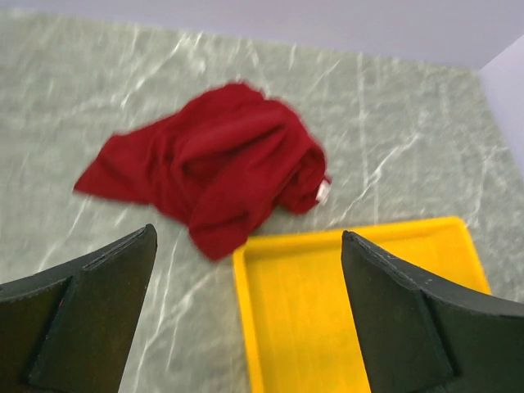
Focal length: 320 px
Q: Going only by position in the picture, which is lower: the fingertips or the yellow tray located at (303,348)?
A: the yellow tray located at (303,348)
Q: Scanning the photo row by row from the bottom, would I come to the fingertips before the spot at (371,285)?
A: no
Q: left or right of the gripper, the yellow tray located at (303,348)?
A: right
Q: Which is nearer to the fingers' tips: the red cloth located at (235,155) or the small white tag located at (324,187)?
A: red cloth
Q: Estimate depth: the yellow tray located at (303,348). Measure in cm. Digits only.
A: 41.5
